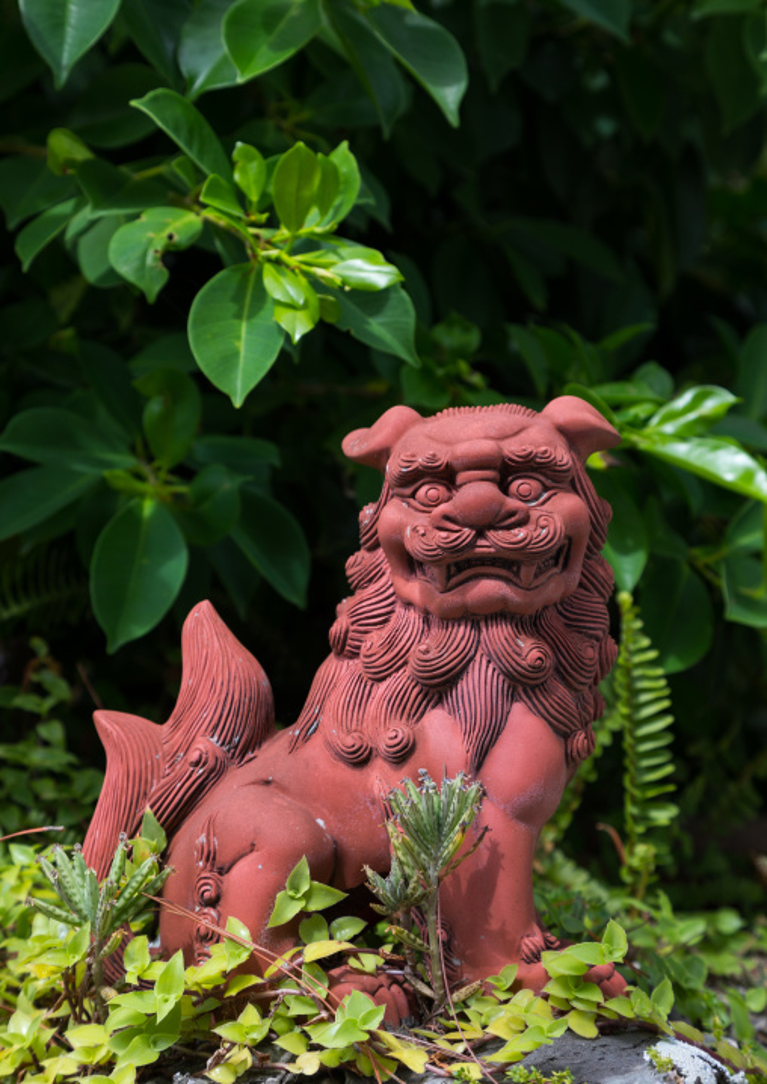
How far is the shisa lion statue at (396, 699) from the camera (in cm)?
143.8
